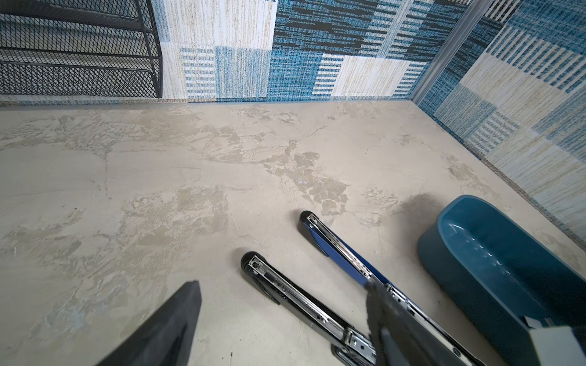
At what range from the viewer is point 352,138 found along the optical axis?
1.647ft

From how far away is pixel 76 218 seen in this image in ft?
0.880

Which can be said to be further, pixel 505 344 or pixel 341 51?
pixel 341 51

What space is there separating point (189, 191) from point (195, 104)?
0.229m

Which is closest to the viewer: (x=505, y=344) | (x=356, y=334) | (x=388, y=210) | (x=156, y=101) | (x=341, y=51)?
(x=356, y=334)

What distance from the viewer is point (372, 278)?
273 millimetres

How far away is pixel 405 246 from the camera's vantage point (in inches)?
13.48

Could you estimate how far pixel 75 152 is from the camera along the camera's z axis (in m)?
0.329

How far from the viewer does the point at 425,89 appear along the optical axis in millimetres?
717

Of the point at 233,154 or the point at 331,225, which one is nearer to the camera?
the point at 331,225

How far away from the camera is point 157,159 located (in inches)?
13.80

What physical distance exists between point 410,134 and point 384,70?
0.214 metres

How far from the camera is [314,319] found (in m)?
0.233

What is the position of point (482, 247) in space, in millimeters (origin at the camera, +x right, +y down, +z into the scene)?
(360, 119, 367)

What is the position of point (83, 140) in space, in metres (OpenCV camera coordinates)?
(-0.334, -0.056, 0.347)

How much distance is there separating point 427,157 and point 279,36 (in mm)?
454

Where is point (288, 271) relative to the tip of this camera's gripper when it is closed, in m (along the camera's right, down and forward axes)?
(0.010, 0.070, 0.185)

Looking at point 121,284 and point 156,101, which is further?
point 156,101

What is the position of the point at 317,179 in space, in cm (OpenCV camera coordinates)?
(6.9, 0.5, 39.6)

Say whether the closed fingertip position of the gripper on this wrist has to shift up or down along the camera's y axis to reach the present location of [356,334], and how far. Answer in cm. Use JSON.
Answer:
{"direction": "down", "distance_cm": 11.4}

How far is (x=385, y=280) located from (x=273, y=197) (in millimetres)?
196

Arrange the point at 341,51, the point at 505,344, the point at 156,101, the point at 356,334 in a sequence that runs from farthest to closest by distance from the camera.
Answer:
the point at 341,51 → the point at 156,101 → the point at 505,344 → the point at 356,334

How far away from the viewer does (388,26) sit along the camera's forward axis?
540mm

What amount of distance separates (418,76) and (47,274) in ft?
3.177

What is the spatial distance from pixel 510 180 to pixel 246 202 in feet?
2.335

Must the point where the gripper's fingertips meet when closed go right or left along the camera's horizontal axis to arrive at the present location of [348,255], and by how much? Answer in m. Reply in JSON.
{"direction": "right", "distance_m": 0.092}

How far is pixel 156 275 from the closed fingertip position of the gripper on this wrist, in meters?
0.222
